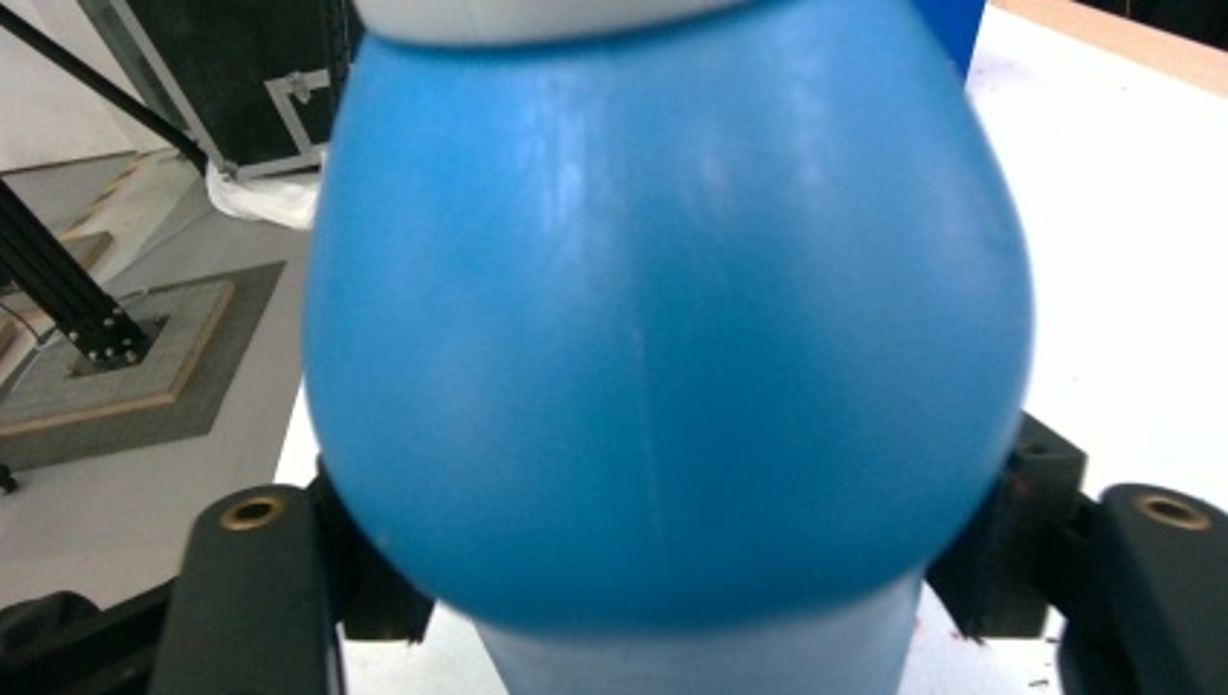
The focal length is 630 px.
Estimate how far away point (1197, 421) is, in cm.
20.1
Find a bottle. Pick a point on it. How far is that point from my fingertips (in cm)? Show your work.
Where the fingertips would meet: at (662, 395), depth ≈ 11.2 cm
Bottle: at (667, 337), depth ≈ 4.9 cm
Ahead = object depth - fingertip depth = 4.9 - 11.2 = -6.3 cm
Right of the fingertips ≈ -0.5 cm
Down from the fingertips ≈ -0.9 cm
Total distance = sqrt(ahead^2 + right^2 + down^2) = sqrt((-6.3)^2 + (-0.5)^2 + (-0.9)^2) = 6.4 cm
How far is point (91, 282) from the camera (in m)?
1.388
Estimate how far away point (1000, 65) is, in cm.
41.4
